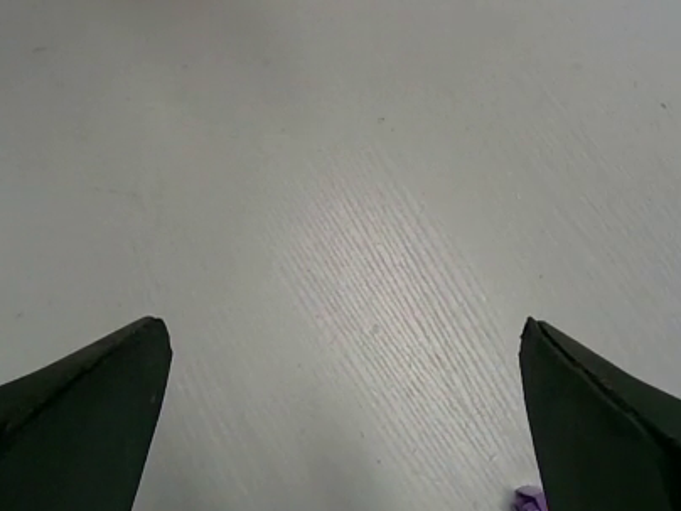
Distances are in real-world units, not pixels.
Report the point-to-point distance between the spot at pixel x=405, y=417 and the spot at pixel x=582, y=277.
Answer: 11.6 cm
Estimate how far from the lens the spot at pixel x=479, y=267 is.
Answer: 33.5 cm
Tell me how far into the scene the spot at pixel x=589, y=167 sits, measured from the camera.
Answer: 35.0 cm
From the camera, how far is the spot at pixel x=369, y=206?
Answer: 34.2 cm
What is the depth value of the spot at pixel x=496, y=85?
Answer: 36.2 cm
Give me the range from the camera to the spot at pixel x=582, y=277.
Answer: 33.4 cm
Range to the spot at pixel x=405, y=417?
Answer: 31.5 cm
